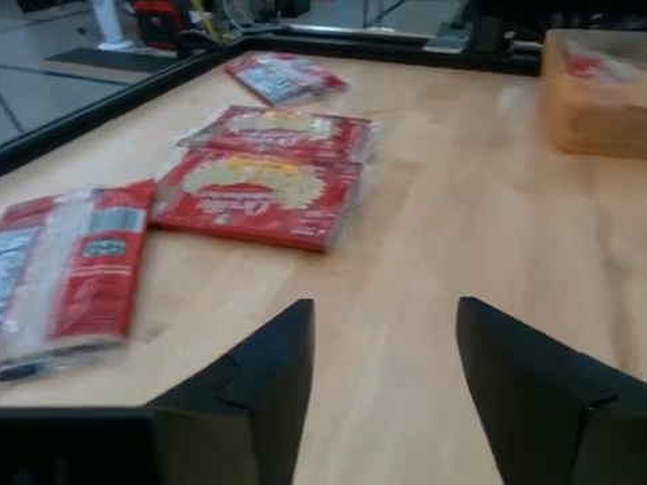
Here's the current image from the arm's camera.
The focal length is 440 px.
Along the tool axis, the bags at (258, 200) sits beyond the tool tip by 0.23 metres.
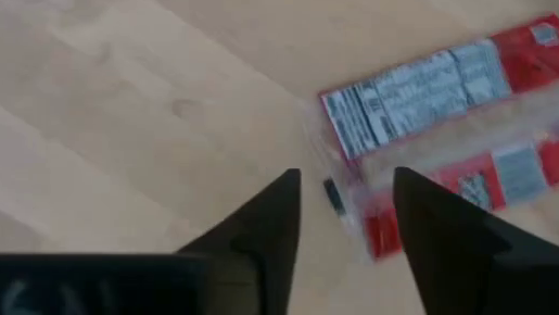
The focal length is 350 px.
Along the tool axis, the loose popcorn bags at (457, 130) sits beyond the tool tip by 0.10 metres.
